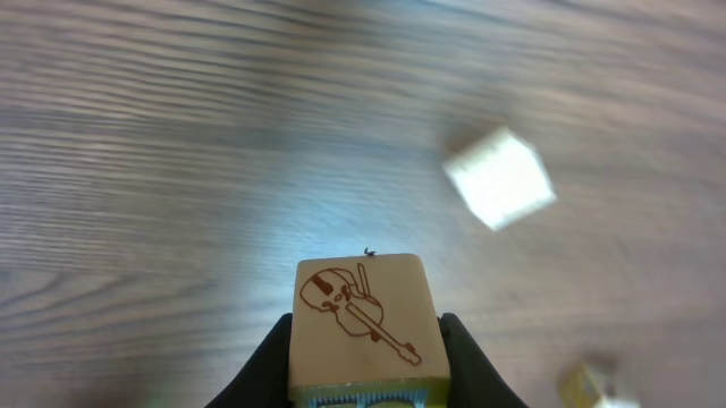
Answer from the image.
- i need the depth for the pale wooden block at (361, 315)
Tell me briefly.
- Roughly 3.2 inches from the viewpoint.
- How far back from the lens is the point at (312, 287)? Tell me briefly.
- The camera is 3.4 inches from the point at (312, 287).
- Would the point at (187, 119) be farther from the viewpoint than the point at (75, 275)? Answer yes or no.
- No
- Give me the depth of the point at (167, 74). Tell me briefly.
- Somewhere near 6.2 inches.
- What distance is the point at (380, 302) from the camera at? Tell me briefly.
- About 3.3 inches.
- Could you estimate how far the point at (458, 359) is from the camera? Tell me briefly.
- It's roughly 2.7 inches from the lens.
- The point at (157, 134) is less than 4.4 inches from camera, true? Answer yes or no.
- No
